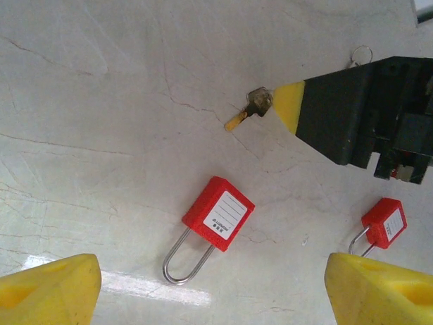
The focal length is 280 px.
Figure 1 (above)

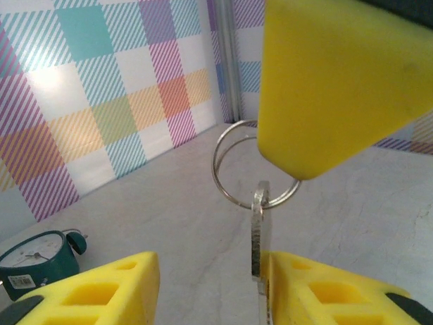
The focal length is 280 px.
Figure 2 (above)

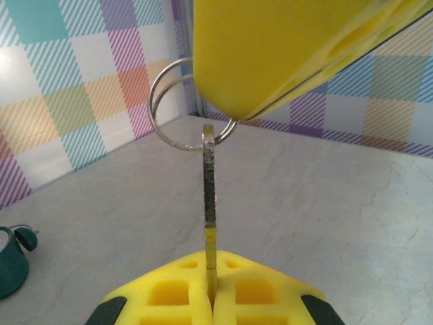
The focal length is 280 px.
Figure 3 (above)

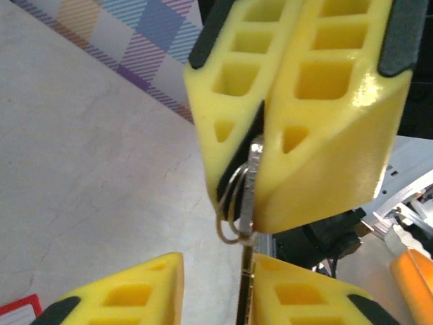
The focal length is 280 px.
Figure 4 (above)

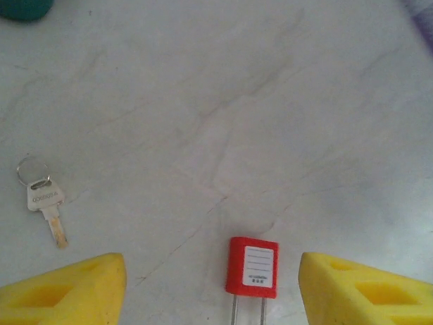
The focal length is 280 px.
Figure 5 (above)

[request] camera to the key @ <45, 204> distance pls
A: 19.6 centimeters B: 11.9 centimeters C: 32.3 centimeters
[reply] A
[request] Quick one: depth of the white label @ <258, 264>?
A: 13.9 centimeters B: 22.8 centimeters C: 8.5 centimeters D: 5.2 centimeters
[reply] B
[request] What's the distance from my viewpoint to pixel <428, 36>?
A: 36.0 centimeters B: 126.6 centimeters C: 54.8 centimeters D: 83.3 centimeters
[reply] C
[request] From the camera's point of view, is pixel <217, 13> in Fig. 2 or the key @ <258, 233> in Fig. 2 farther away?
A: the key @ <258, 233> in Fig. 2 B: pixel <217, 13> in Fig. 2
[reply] B
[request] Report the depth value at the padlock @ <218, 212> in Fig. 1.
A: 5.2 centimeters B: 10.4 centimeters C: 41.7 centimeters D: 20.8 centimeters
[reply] D
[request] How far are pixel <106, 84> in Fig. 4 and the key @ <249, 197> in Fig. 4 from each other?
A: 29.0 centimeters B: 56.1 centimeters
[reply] B
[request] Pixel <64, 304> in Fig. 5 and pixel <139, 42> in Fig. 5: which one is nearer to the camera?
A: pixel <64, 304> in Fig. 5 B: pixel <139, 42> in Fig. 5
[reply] A
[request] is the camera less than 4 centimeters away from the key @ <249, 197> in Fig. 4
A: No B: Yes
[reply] A
